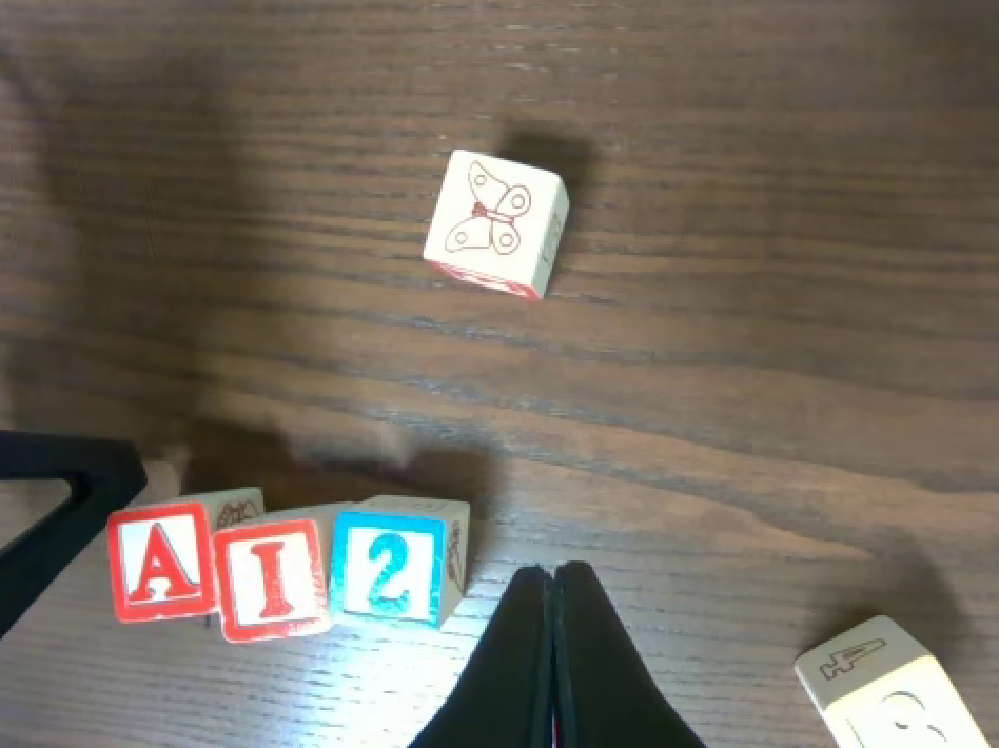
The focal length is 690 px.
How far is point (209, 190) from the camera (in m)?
0.22
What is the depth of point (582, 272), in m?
0.20
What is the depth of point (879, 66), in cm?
19.7
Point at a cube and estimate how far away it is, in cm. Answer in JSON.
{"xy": [163, 580], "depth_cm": 18.2}
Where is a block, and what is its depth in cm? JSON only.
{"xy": [875, 681], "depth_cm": 16.0}
